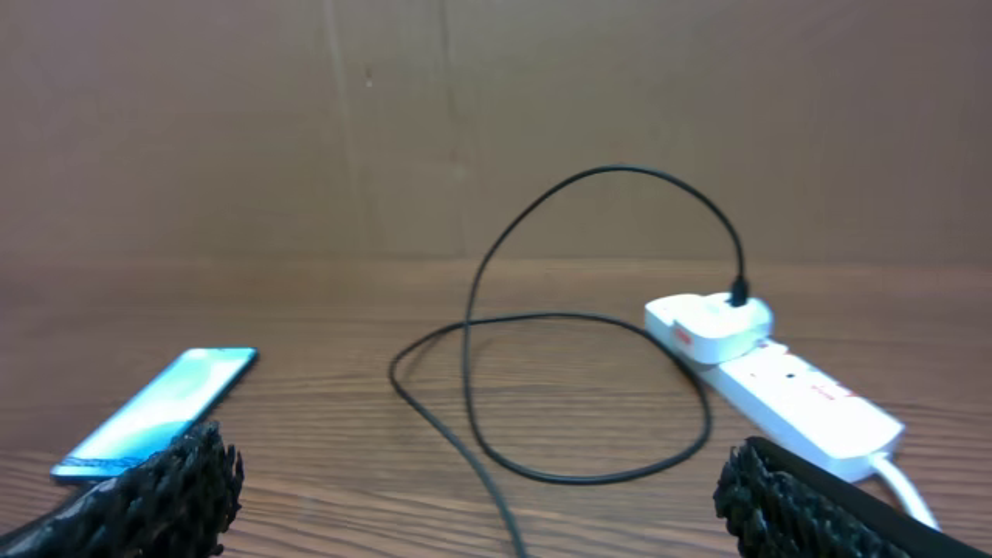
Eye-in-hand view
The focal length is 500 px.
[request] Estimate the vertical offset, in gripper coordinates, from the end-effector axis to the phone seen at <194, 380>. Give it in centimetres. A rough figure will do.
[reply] Down: 19 centimetres
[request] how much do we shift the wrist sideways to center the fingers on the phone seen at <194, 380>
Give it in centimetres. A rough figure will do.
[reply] Left: 26 centimetres
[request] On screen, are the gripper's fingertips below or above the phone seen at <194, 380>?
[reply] Below
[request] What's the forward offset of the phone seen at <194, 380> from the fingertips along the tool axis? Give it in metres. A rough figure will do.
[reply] ~0.29 metres
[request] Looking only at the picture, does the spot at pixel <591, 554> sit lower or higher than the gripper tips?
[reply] Lower
